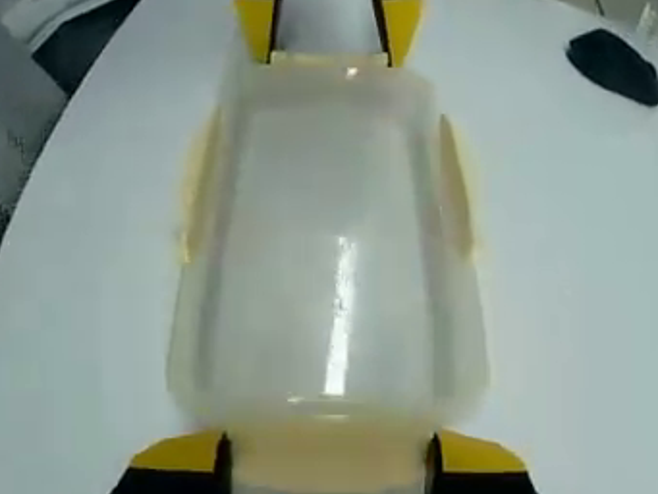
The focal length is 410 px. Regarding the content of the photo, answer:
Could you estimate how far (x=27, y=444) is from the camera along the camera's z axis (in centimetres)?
13.3

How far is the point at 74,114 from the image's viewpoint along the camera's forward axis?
0.224 metres

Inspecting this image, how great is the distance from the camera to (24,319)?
6.33 inches

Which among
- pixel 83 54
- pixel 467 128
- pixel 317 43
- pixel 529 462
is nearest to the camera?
pixel 529 462

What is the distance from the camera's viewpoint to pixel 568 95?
256mm

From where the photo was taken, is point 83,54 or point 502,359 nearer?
point 502,359

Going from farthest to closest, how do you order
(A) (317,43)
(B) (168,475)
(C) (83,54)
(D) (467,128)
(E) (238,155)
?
(C) (83,54)
(A) (317,43)
(D) (467,128)
(E) (238,155)
(B) (168,475)

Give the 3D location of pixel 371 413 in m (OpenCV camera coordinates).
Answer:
(0.016, 0.061, 0.139)

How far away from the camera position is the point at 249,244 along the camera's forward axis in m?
0.169

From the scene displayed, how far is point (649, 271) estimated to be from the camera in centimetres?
19.1

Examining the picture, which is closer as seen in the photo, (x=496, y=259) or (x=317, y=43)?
(x=496, y=259)

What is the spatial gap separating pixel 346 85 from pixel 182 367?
16.0 centimetres

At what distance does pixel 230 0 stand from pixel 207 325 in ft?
0.907

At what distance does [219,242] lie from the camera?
169 mm

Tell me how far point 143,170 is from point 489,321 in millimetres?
193

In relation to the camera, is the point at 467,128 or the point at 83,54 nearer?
the point at 467,128

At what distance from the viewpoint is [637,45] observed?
1.065 ft

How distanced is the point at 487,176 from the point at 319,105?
0.329 feet

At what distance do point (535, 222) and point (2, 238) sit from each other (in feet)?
1.042

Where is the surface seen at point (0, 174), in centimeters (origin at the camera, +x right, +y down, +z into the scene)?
(-20.8, -4.5, 19.3)

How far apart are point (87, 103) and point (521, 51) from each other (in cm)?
33.3

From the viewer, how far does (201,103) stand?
0.229 meters

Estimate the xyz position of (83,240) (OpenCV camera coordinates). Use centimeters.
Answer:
(-12.7, -0.3, 18.3)
